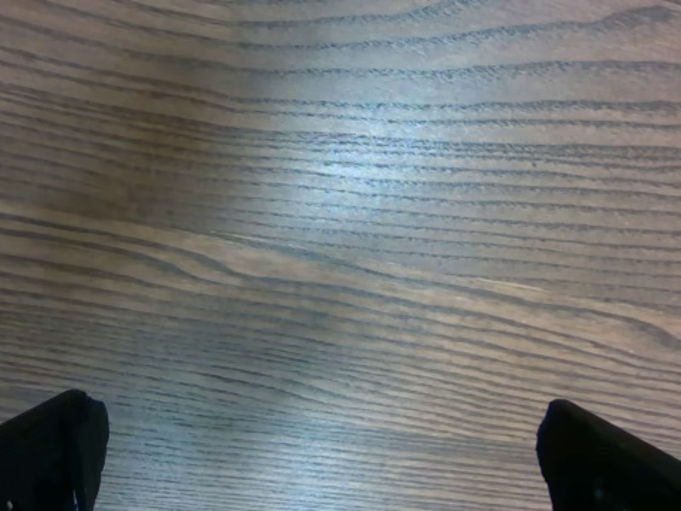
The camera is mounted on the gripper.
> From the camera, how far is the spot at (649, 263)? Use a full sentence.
The depth of the spot at (649, 263) is 0.208 m.
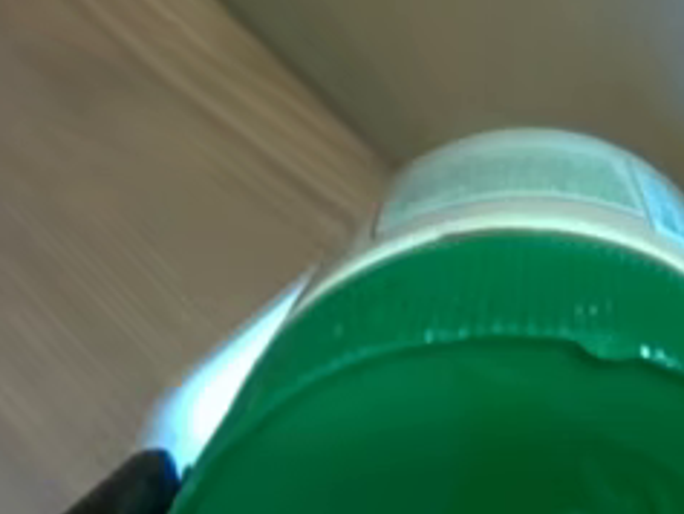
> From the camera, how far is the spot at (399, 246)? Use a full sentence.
The depth of the spot at (399, 246) is 0.091 m.
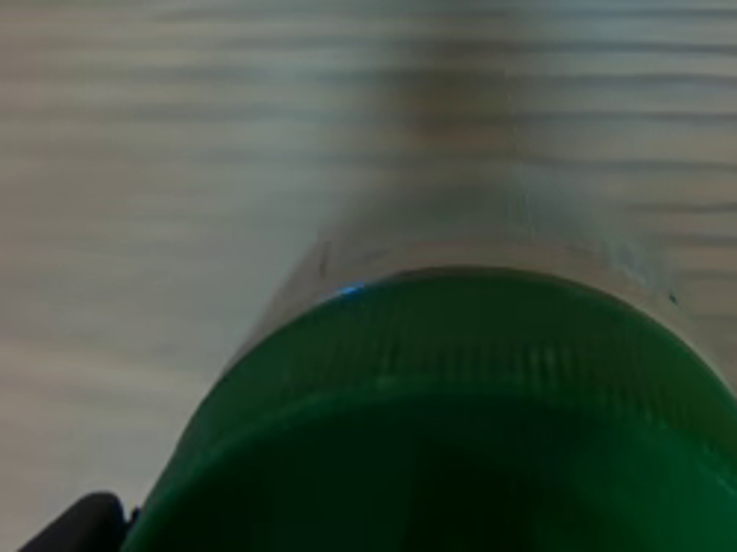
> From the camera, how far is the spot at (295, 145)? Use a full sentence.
The depth of the spot at (295, 145) is 0.222 m.
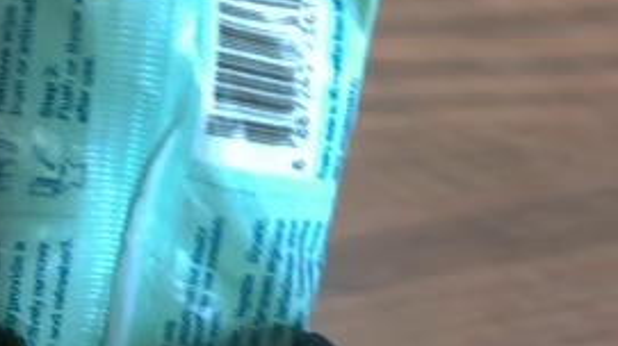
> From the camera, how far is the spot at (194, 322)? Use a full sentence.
The depth of the spot at (194, 322) is 0.094 m.
